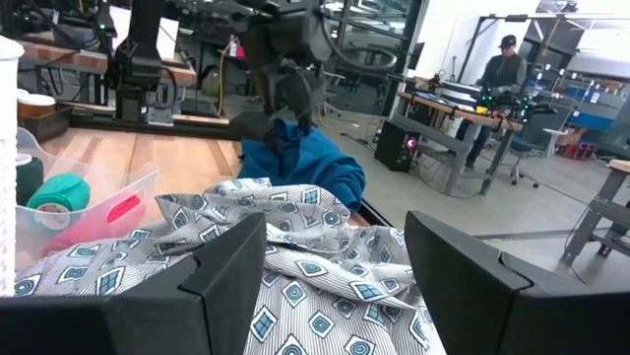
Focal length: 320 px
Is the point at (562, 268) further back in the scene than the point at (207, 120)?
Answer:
yes
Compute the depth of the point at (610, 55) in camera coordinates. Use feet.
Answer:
14.4
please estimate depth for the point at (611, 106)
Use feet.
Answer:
14.9
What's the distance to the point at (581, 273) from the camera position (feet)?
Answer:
7.4
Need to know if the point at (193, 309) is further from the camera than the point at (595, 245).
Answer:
no
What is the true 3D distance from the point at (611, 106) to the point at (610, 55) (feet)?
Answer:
2.3
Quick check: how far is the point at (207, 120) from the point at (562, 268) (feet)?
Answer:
8.7
